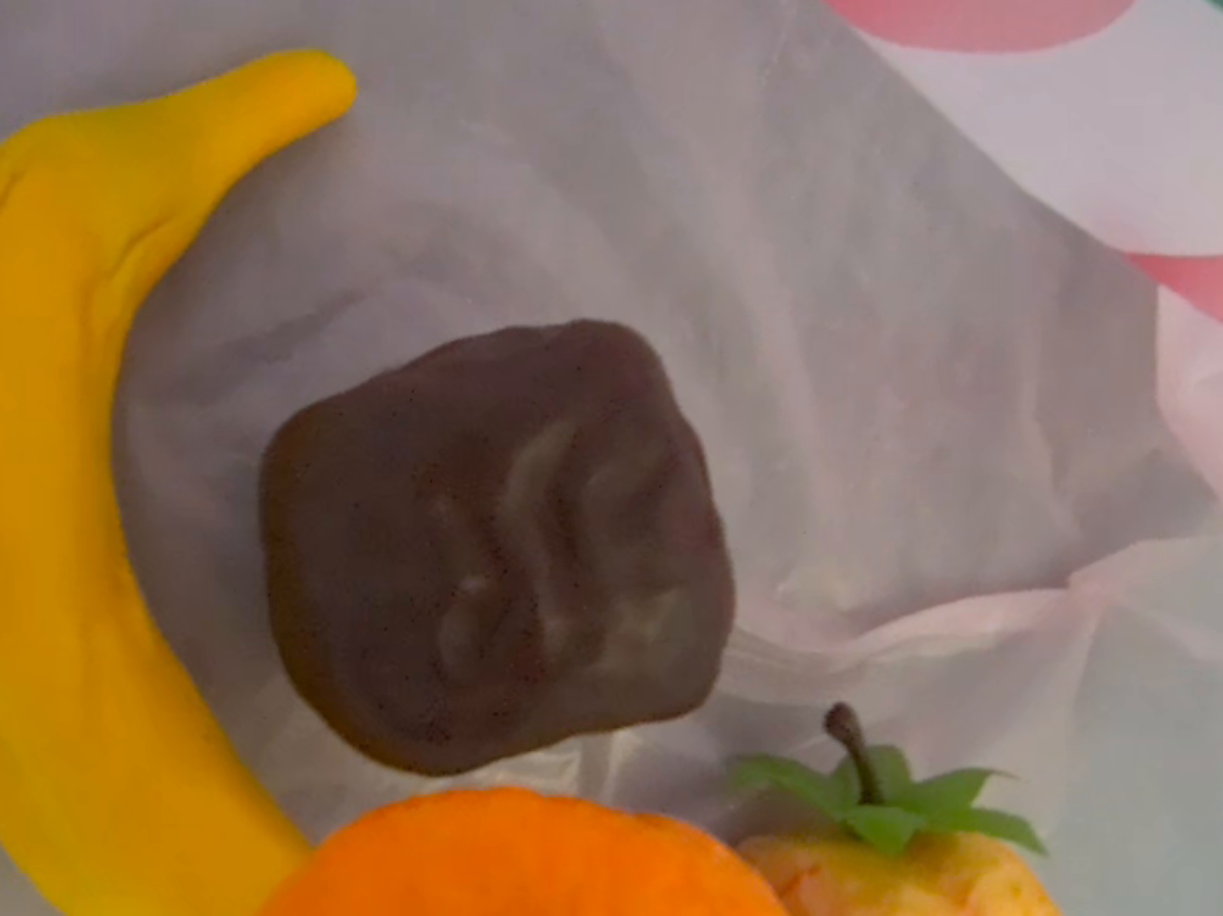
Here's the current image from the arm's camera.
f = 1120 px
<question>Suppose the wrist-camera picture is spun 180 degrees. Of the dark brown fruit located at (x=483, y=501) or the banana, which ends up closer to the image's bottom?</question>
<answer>The dark brown fruit</answer>
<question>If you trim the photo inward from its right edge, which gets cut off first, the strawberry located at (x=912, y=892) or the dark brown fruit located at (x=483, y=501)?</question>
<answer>The strawberry</answer>
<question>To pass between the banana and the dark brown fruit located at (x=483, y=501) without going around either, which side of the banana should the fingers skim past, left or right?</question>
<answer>Right</answer>
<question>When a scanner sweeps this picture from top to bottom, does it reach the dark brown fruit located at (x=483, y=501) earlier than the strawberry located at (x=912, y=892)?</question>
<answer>Yes</answer>
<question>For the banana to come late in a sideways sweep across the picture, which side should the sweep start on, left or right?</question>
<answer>Right</answer>
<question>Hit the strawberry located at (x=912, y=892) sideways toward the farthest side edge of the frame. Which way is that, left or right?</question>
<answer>Left</answer>
